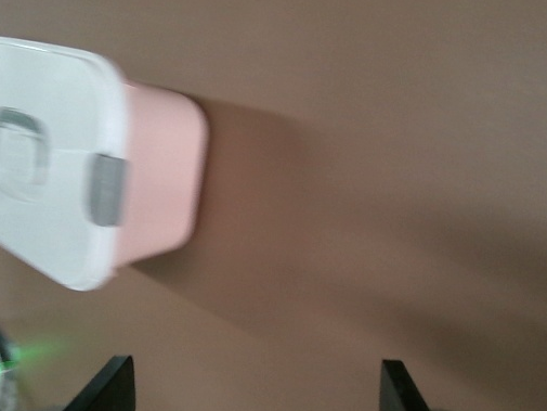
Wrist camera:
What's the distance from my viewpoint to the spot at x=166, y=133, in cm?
45.7
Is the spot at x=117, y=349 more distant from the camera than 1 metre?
No.
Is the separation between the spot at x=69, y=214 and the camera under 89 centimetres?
Yes.
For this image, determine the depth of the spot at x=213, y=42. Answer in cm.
52.2
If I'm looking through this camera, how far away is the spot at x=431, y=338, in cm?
38.2
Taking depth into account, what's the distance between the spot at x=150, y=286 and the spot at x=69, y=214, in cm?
22.7
